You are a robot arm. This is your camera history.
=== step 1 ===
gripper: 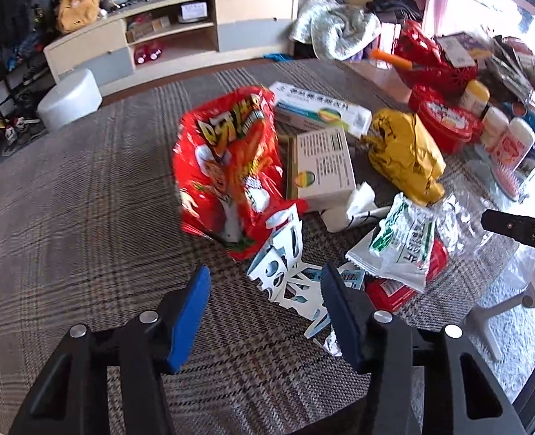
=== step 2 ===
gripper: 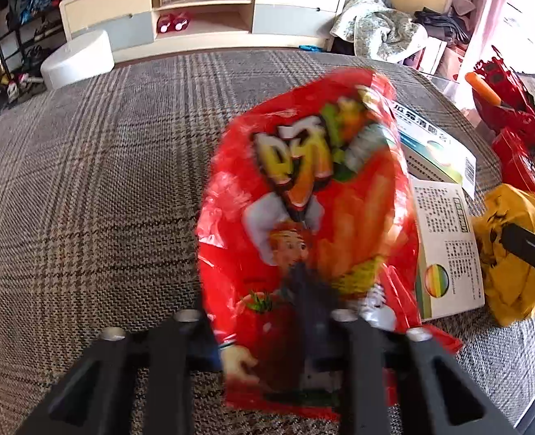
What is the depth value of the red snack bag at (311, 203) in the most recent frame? 11.9 centimetres
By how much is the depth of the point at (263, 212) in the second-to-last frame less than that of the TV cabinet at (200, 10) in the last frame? 85.8 centimetres
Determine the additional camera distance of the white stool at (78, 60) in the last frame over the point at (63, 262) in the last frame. 48.8 centimetres
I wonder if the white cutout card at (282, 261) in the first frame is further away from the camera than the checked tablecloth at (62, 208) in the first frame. no
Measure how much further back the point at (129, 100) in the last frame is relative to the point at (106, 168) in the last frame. 4.5 centimetres
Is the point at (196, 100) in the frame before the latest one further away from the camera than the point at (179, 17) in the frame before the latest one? no
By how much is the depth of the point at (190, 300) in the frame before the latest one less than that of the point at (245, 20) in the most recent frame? 97.5 centimetres
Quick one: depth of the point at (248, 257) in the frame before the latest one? 21.4 centimetres
